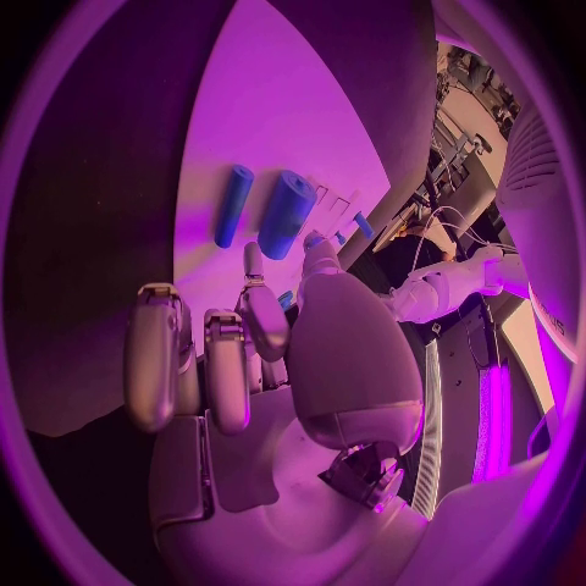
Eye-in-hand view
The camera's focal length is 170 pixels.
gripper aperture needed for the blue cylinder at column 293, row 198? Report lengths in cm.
About 3.0 cm, judging by the image.
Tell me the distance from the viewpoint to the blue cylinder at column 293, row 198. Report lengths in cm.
Depth: 11.4 cm.
